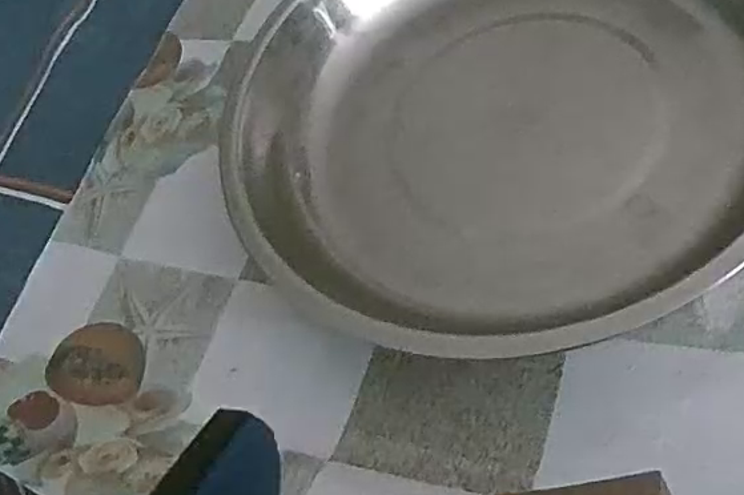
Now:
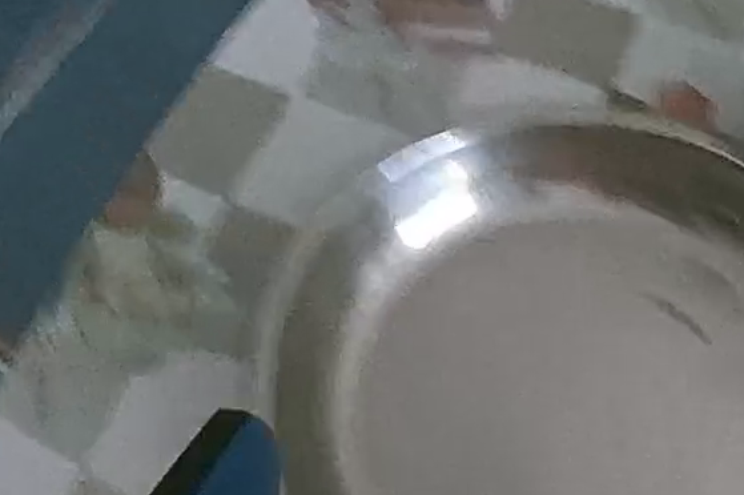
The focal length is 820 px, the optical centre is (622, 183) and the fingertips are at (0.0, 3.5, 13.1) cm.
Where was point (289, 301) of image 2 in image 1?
[252, 91]
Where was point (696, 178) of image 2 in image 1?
out of view
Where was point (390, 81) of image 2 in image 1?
out of view
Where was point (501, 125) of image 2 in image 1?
out of view
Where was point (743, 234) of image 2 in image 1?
out of view
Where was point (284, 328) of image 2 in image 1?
[250, 111]
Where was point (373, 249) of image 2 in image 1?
[324, 36]
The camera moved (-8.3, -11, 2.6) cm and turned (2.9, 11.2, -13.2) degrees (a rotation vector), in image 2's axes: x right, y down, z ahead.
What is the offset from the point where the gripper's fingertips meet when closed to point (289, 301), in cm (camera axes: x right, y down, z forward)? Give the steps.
Match in image 1: (252, 91)
Lens distortion: too large to triangulate
Depth ≈ 25.4 cm
Right of the camera ≈ -11.1 cm
Down from the camera ≈ 3.9 cm
Offset = (right, down, depth) - fingertips = (-11.1, 3.9, 25.4) - (0.0, 3.5, 13.1) = (-11.1, 0.4, 12.3) cm
Is that point where the fingertips would close? no
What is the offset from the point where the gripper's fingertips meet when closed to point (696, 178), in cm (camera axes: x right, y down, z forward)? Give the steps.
Match in image 1: out of view, so can't triangulate
Depth ≈ 33.4 cm
Right of the camera = (x - centre x) × depth / focal length = (696 - 622) × 33.4 / 820 = 3.0 cm
Down from the camera = (y - centre y) × depth / focal length = (178 - 183) × 33.4 / 820 = -0.2 cm
Offset = (right, down, depth) - fingertips = (3.0, -0.2, 33.4) - (0.0, 3.5, 13.1) = (3.0, -3.7, 20.3) cm
Is that point where the fingertips would close? no
